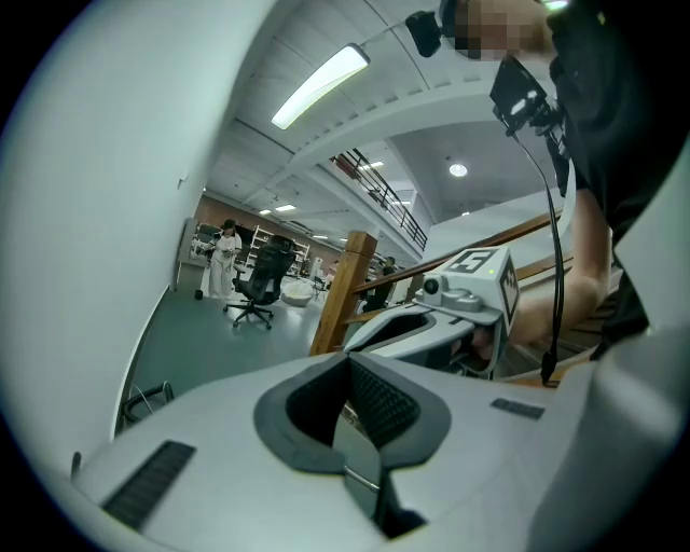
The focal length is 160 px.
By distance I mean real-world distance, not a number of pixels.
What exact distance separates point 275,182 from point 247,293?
265.6 centimetres

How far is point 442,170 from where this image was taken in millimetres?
3985

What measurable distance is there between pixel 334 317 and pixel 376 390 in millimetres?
980

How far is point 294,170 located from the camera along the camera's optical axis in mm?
2394

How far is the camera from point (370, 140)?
1.390m

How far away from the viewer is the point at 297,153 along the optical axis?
7.022ft

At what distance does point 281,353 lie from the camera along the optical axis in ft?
4.980

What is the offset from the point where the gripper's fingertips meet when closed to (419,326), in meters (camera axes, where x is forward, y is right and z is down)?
(0.044, 0.069, -0.003)

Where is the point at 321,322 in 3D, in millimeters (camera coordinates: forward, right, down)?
(1095, -159, 321)

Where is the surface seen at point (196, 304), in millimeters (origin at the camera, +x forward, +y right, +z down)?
(1629, -1871, 356)

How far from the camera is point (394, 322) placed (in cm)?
16.1

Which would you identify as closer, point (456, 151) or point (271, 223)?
point (456, 151)

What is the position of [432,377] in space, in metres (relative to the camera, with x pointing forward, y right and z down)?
(0.065, 0.042, 0.049)

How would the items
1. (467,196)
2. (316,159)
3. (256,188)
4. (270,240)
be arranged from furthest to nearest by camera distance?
(467,196) → (256,188) → (316,159) → (270,240)

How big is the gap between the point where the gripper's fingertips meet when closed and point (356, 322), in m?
0.908

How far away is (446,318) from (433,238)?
2.386m

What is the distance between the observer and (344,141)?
150.6 centimetres

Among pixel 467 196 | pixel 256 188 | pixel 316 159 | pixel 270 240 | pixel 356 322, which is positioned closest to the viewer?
pixel 356 322

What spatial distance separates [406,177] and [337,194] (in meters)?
3.170

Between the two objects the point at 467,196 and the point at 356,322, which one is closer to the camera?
the point at 356,322

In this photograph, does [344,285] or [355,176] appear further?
[355,176]

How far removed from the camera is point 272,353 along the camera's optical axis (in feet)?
4.751

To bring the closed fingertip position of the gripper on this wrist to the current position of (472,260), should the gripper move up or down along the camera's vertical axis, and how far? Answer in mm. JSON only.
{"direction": "up", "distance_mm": 72}

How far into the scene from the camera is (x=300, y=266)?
599.7cm

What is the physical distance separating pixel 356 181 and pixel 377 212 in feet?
2.954

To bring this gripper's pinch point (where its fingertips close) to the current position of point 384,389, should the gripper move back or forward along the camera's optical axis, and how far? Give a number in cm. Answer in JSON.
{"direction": "back", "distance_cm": 3.9}

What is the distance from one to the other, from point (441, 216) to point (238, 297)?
7735mm
